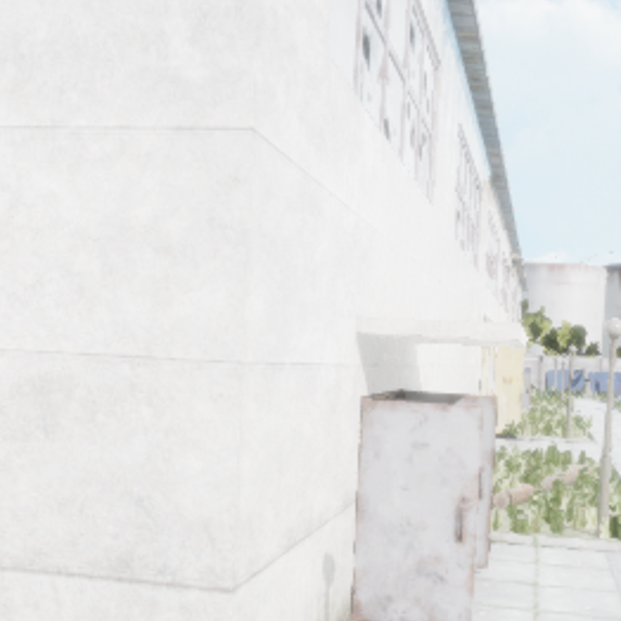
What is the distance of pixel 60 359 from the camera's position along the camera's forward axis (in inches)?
189

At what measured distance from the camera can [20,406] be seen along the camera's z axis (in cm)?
486

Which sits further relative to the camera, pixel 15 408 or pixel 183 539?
pixel 15 408

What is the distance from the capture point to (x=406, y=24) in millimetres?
9187

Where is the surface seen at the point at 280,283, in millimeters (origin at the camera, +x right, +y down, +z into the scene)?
(-161, -151, 5048)

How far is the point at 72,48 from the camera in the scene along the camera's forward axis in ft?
16.1

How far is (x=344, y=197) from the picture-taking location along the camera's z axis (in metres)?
6.49

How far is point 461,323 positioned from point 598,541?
5702mm

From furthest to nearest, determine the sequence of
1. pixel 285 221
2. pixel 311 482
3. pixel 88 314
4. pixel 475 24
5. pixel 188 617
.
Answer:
pixel 475 24
pixel 311 482
pixel 285 221
pixel 88 314
pixel 188 617

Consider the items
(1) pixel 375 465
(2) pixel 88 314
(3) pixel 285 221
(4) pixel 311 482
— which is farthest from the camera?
(1) pixel 375 465

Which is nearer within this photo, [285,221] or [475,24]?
[285,221]

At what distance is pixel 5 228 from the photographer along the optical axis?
4.97m

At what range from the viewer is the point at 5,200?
4980 millimetres

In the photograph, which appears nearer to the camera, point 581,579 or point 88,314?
point 88,314

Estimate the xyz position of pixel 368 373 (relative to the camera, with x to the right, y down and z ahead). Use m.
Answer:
(0.61, 0.66, 7.55)

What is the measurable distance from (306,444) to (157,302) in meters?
1.70

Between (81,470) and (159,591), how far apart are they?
86cm

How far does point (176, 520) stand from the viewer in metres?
4.52

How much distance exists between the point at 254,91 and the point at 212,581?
2.84 m

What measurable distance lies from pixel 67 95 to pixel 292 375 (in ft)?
7.14

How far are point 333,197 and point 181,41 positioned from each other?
1829 mm

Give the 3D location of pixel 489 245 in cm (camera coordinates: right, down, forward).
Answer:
(565, -195, 2334)

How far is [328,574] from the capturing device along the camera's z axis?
6348mm
